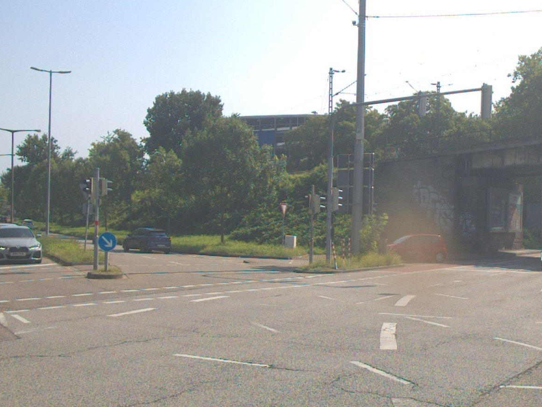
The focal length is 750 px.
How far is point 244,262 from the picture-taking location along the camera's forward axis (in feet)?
119

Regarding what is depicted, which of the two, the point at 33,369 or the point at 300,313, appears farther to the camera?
the point at 300,313

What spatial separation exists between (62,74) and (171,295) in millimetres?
31321

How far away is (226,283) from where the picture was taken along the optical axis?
2284cm

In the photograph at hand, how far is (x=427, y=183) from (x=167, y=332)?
1629 inches

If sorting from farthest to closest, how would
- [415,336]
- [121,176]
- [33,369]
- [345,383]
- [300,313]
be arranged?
[121,176], [300,313], [415,336], [33,369], [345,383]

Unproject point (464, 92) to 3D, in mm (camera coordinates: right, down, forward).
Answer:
(6847, -3742, 26275)

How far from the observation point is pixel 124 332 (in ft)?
40.3

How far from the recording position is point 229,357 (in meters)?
9.76

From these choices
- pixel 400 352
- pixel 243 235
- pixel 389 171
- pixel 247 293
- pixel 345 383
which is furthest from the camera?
pixel 389 171

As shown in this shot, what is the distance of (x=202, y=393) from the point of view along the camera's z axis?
7.68m

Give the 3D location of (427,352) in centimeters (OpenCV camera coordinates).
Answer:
(214, 195, 1013)

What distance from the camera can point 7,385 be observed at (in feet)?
27.0

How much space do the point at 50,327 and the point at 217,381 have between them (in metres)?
5.81

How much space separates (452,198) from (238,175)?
46.5ft

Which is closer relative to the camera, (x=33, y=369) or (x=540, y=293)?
(x=33, y=369)

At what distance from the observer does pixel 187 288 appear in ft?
68.3

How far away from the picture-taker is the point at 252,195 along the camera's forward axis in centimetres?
5262

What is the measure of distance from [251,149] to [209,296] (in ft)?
107

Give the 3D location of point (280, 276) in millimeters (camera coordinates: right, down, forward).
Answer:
(333, 2463, 26557)

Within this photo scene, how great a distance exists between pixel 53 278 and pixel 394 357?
16913 millimetres

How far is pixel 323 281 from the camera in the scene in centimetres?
2410

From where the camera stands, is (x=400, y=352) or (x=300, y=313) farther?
(x=300, y=313)
